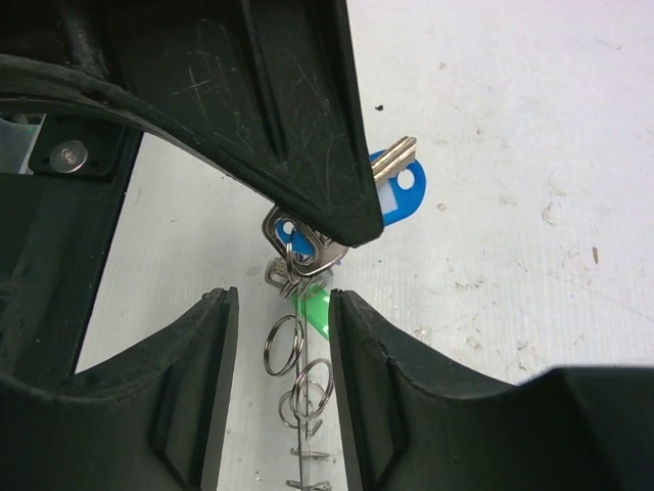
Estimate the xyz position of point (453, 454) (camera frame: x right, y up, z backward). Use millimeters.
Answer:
(14, -24, -51)

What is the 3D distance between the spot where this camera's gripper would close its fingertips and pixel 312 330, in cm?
15.2

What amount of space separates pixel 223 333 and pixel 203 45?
0.075 m

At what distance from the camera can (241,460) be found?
0.264m

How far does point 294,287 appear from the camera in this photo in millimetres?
298

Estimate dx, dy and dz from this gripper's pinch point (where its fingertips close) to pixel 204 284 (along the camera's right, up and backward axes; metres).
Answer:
(-0.071, -0.010, -0.157)

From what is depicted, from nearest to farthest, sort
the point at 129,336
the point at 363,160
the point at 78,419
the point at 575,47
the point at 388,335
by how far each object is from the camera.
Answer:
the point at 78,419
the point at 388,335
the point at 363,160
the point at 129,336
the point at 575,47

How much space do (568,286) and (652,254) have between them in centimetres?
6.7

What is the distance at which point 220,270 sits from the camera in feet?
1.016

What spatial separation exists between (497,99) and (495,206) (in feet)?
0.329

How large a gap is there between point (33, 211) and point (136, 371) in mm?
314

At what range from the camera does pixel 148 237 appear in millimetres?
318

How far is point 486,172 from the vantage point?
34.9 cm

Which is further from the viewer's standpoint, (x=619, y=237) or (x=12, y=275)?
(x=619, y=237)

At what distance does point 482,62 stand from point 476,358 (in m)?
0.253

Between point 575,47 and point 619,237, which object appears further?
point 575,47

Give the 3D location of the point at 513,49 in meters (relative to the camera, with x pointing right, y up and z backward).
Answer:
(0.162, 0.171, -0.398)

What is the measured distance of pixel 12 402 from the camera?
3.4cm

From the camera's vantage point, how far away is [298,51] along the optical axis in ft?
0.373

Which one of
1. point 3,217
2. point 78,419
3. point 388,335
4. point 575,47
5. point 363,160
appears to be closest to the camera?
point 78,419

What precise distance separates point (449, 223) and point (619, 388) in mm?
305

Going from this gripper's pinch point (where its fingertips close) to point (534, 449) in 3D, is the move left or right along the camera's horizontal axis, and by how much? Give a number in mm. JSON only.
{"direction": "right", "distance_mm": 31}

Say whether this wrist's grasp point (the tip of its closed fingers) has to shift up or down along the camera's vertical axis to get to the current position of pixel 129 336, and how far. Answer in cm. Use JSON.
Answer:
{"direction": "down", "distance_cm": 4.3}

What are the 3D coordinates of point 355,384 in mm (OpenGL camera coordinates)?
(6, -31, -99)

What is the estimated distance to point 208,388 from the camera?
0.324ft

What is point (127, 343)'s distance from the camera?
0.944 feet

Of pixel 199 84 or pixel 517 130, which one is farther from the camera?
pixel 517 130
